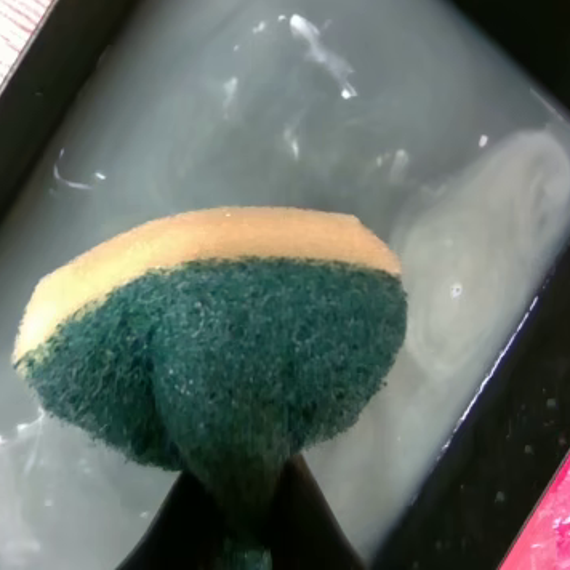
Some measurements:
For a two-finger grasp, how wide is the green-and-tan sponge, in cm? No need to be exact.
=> 5
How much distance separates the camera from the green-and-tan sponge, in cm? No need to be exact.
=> 7
